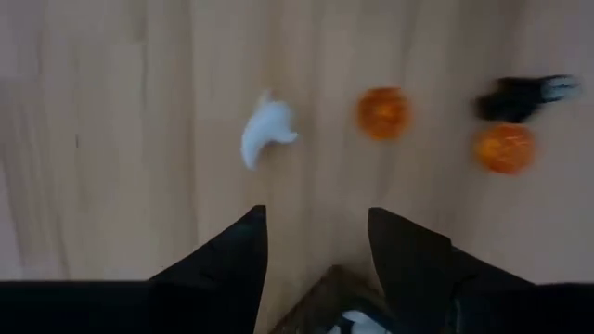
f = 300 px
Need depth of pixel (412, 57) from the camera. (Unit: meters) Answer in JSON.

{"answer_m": 0.133}

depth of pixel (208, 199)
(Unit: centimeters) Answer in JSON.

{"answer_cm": 14.6}

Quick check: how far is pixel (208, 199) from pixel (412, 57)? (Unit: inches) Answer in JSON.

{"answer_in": 4.5}

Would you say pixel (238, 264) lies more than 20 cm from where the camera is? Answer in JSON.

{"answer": false}

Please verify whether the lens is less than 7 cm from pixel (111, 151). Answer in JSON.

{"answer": false}

